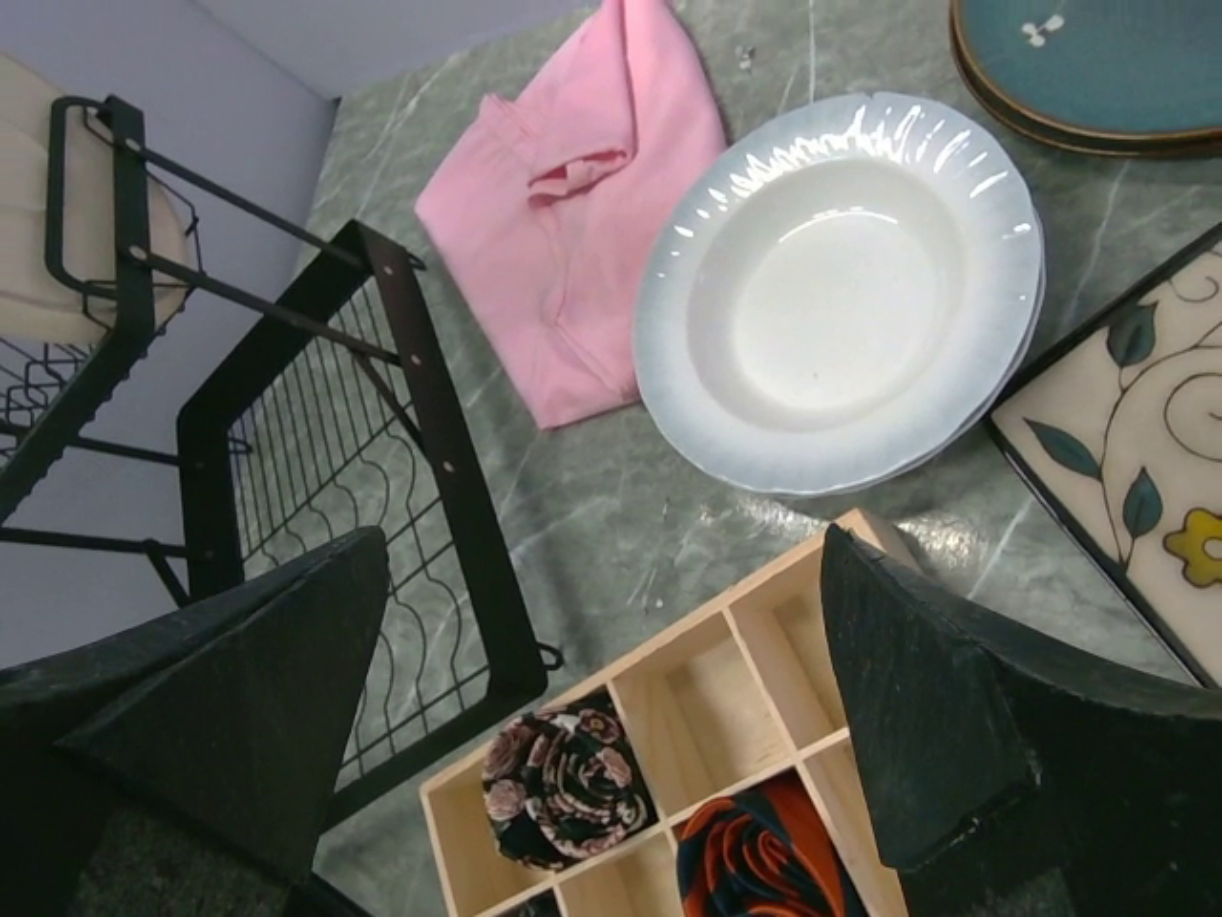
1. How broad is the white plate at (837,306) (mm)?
The estimated width of the white plate at (837,306) is 203 mm.
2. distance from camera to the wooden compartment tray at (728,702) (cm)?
The wooden compartment tray at (728,702) appears at a camera distance of 40.0 cm.
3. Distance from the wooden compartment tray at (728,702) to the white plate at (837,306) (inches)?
Taking depth into account, the white plate at (837,306) and the wooden compartment tray at (728,702) are 8.6 in apart.
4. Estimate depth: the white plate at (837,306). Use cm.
From the viewpoint of this photo, the white plate at (837,306) is 39.6 cm away.
